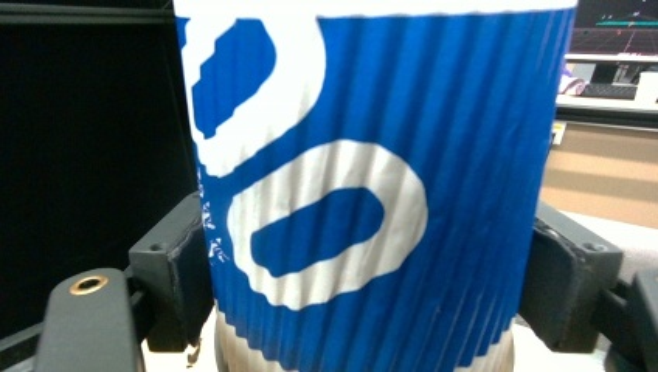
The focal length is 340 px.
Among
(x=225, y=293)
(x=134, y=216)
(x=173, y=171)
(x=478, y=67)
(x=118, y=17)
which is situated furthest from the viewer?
(x=173, y=171)

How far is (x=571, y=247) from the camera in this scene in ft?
0.211

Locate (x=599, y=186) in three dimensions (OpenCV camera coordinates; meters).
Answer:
(0.991, 0.004, 1.220)

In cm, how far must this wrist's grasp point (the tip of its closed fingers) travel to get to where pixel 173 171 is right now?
123.6

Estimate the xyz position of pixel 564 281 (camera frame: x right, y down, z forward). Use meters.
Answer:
(0.046, 0.019, 0.066)

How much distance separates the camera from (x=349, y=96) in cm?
3.9

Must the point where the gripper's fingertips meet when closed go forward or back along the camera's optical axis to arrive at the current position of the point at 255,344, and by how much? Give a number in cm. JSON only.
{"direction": "back", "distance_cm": 5.3}

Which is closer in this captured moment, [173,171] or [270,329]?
[270,329]

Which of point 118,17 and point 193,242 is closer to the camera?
point 193,242

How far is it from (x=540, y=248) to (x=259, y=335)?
0.196 feet

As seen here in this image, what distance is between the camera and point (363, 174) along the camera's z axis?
0.139ft

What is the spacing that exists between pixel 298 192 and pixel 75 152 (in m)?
1.105

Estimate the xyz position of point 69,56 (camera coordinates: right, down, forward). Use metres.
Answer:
(-0.655, -0.327, 0.847)

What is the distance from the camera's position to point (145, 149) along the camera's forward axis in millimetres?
1096

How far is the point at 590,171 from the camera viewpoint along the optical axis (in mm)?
1216

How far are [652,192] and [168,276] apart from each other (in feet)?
5.214

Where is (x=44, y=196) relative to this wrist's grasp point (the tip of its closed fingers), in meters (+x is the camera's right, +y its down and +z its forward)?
(-0.738, 0.020, 0.748)

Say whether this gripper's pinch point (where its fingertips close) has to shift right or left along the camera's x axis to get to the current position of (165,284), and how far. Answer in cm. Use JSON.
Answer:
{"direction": "left", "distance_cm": 4.0}

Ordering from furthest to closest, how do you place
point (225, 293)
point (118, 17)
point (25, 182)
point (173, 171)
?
point (173, 171) → point (118, 17) → point (25, 182) → point (225, 293)

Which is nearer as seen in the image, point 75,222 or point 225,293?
point 225,293

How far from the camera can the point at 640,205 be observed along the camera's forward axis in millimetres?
1187

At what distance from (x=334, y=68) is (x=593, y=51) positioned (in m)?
1.788

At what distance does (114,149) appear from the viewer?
100.3 centimetres

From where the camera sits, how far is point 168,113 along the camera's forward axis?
114.7cm

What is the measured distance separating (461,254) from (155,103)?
123.1 centimetres

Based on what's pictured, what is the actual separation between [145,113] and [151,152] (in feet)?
0.420

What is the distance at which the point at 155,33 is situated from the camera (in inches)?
40.90
